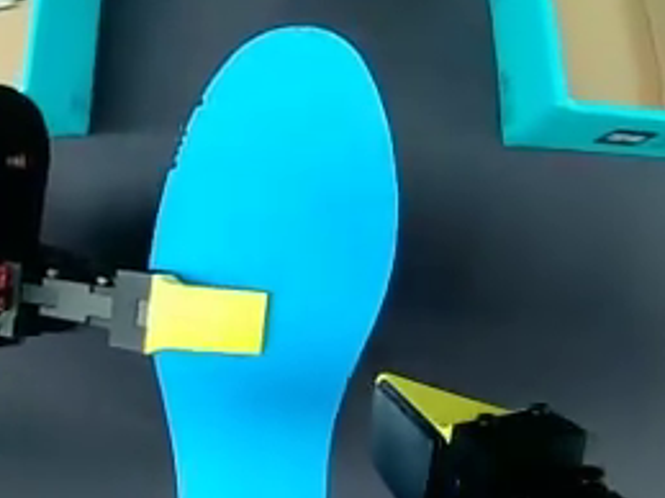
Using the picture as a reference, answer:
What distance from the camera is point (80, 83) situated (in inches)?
18.65

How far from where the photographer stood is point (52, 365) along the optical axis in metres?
0.51

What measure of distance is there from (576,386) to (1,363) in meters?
0.62

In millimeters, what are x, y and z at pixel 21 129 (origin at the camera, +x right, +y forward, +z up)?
(-130, 197, 50)

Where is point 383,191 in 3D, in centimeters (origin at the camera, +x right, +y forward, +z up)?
(1.9, 19.4, 2.0)

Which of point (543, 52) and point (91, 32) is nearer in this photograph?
point (543, 52)

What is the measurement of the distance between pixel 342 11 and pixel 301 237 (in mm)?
405

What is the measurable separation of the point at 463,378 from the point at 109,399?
14.12 inches

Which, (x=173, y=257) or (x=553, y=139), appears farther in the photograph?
(x=553, y=139)

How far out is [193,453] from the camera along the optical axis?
0.619 ft

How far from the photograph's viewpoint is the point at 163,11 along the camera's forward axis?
51.1 centimetres

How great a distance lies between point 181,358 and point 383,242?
0.272 feet

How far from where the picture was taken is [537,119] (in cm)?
42.9

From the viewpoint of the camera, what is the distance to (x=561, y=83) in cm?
38.3

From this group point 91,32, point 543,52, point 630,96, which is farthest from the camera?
point 630,96

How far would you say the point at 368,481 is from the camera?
0.52 metres

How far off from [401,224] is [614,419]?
1.105 feet

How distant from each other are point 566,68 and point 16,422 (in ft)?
2.33

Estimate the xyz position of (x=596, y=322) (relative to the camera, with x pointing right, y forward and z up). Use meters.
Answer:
(0.287, 0.526, -0.082)

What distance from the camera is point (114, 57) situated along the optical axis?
0.51 meters

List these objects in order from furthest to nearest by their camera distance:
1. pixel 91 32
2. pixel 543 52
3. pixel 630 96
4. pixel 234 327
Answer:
pixel 630 96 > pixel 91 32 > pixel 543 52 > pixel 234 327

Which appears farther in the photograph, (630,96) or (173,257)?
(630,96)

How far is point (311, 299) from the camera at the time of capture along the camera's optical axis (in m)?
0.19
